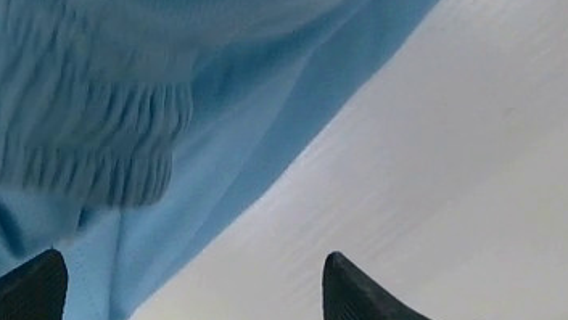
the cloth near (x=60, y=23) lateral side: left
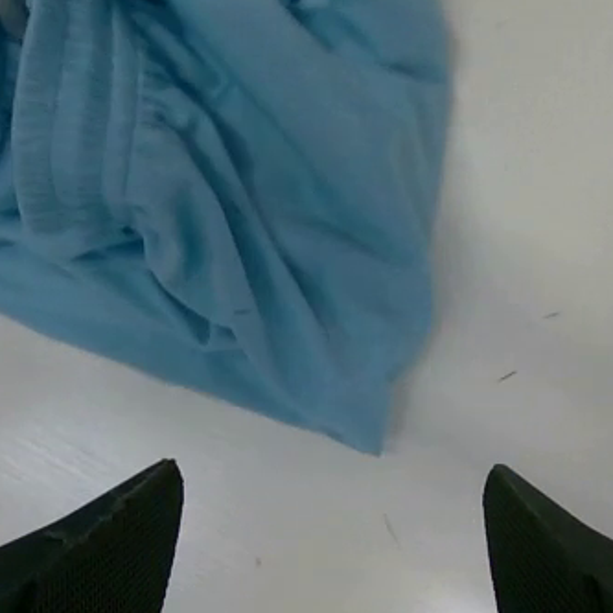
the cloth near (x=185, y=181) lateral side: left
